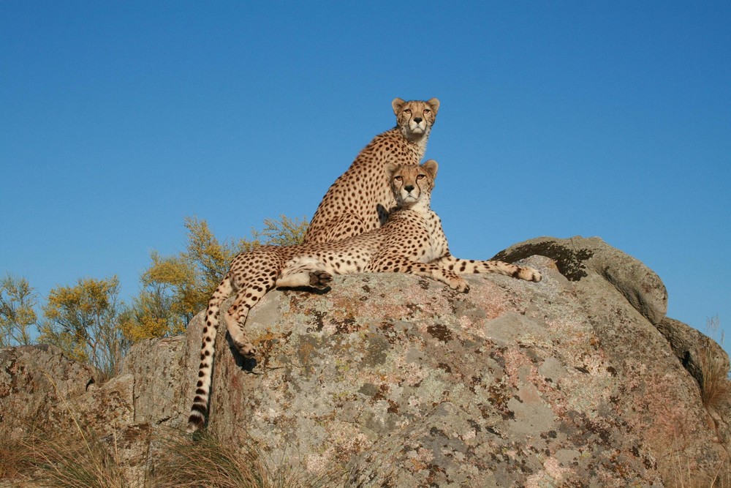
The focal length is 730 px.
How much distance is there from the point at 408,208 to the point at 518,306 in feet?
6.83

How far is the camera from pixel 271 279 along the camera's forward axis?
6.21 meters

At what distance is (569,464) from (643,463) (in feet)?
2.20

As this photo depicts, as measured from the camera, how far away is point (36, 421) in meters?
7.32

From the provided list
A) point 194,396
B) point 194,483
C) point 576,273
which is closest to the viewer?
point 194,483

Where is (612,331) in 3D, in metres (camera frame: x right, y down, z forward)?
(2.19, 0.77, 6.48)

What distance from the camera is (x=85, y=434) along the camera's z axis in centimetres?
684

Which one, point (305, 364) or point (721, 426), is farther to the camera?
point (721, 426)

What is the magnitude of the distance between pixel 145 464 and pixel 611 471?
328 centimetres

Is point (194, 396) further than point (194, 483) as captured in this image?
Yes

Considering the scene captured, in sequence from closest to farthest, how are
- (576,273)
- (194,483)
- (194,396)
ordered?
(194,483) → (194,396) → (576,273)

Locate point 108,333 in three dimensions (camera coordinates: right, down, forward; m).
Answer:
(-5.39, 1.87, 15.36)

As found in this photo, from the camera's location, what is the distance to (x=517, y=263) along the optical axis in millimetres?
7414

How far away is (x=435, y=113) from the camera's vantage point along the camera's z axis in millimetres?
8875

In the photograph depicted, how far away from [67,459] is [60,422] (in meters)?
2.49

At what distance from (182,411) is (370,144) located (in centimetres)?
387

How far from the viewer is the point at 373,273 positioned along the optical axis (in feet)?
19.9

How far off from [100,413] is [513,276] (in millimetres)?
4513

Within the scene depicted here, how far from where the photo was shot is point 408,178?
7.51 metres

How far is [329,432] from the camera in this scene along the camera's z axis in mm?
4977

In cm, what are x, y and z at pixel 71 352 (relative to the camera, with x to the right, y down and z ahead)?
(-600, 220, 1492)

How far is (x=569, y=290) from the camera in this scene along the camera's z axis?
21.7 feet
